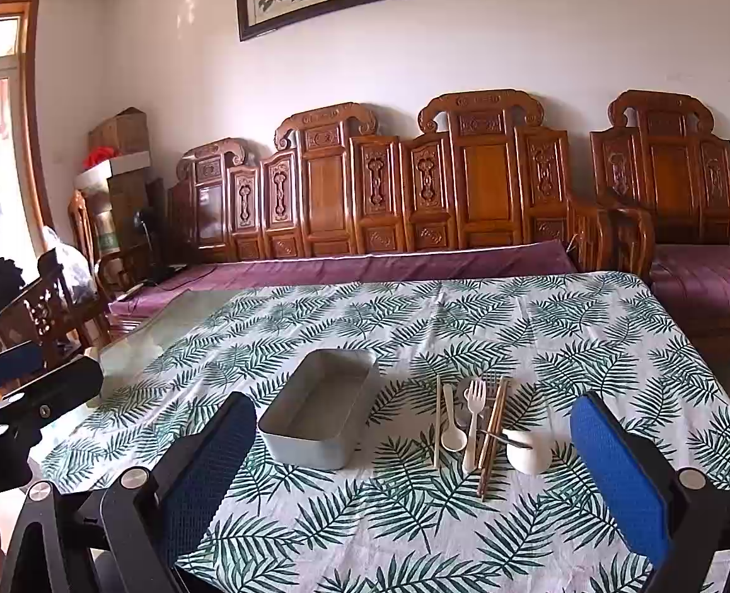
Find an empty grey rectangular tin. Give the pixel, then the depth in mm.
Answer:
(319, 407), 574 mm

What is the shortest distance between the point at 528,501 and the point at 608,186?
1.386 metres

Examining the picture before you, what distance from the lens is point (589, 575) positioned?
24.4cm

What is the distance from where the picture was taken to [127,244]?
6.061 ft

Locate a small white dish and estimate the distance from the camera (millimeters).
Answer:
[524, 453], 384 millimeters

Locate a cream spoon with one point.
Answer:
(452, 431)

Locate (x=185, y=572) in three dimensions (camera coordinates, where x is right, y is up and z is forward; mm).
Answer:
(-211, -304, 318)

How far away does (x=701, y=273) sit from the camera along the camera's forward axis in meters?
0.872

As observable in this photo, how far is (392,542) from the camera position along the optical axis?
1.121 feet

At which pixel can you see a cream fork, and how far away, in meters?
(475, 400), 0.512 meters

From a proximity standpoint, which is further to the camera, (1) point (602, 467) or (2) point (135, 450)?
(2) point (135, 450)

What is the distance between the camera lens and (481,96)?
1369 mm

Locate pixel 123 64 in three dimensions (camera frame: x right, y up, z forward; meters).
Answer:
(-1.681, 1.508, 1.880)

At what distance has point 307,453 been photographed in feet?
1.464

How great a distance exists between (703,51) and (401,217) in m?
1.620

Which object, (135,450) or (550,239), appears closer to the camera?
(135,450)

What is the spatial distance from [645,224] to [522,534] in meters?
0.884

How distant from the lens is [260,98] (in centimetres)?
170.7

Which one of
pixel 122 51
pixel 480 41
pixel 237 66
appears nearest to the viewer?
pixel 480 41

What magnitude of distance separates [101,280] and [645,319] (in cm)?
215.0

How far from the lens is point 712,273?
865mm

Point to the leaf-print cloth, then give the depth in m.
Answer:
[415,544], 0.334 m
